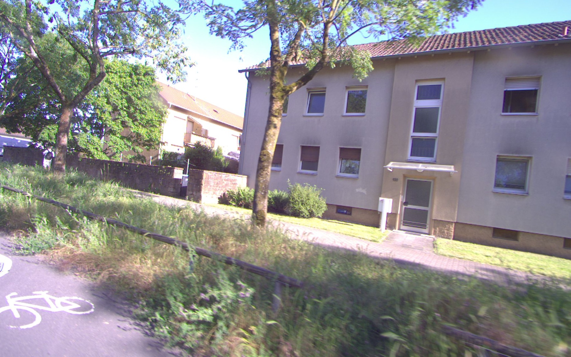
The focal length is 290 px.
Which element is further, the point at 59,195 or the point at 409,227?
the point at 409,227

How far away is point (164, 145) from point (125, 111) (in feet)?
14.7

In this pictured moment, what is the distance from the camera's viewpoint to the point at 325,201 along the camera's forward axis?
13892 mm

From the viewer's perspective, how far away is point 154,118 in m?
23.7

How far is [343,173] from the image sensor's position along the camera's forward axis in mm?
13804

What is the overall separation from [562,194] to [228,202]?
13029 millimetres

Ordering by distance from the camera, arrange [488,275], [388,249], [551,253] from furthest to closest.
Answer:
[551,253] > [388,249] > [488,275]

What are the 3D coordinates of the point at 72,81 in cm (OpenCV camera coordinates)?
(-1121, -526, 1534)

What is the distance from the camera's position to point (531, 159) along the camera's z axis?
10612 mm

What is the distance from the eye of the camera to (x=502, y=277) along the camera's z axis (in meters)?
6.35

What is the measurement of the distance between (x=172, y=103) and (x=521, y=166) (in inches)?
1072

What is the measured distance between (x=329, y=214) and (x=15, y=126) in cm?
2526

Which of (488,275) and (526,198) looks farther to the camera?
(526,198)

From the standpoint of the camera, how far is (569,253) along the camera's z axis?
32.5 feet

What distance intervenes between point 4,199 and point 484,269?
36.8 ft

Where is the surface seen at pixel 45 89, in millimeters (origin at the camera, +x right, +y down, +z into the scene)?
(-14018, -5405, 17022)

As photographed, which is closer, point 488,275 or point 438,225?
point 488,275

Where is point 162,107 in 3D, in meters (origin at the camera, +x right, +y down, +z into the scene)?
(-11.03, -6.76, 26.12)

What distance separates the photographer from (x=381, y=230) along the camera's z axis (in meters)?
10.8

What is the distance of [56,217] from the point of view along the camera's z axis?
5.37 m

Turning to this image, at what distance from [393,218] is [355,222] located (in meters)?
1.71

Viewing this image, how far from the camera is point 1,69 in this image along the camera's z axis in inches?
621

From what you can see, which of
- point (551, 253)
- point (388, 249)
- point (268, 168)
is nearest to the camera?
point (268, 168)
